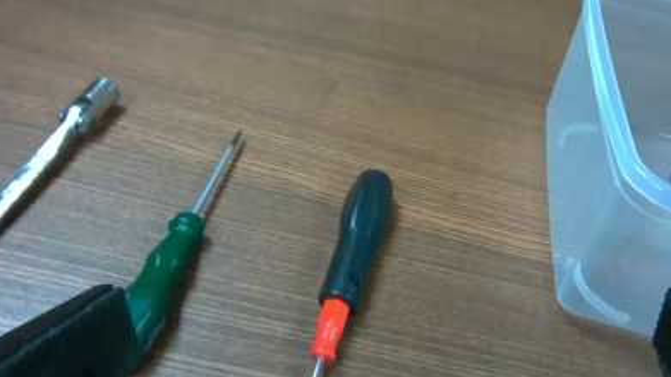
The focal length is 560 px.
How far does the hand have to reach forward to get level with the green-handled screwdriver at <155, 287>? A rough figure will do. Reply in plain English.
It's 0.10 m.
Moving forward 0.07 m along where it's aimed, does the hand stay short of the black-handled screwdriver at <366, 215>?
Yes.
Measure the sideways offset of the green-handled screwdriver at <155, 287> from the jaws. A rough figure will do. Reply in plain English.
0.10 m to the left.
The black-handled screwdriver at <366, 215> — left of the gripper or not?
Yes.
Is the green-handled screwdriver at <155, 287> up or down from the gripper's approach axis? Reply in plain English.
To aim directly at the green-handled screwdriver at <155, 287>, the end effector must shift, in its own frame, down.
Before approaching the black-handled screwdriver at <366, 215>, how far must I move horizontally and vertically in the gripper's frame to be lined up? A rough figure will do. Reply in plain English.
Go 0.01 m to the left and 0.09 m down.
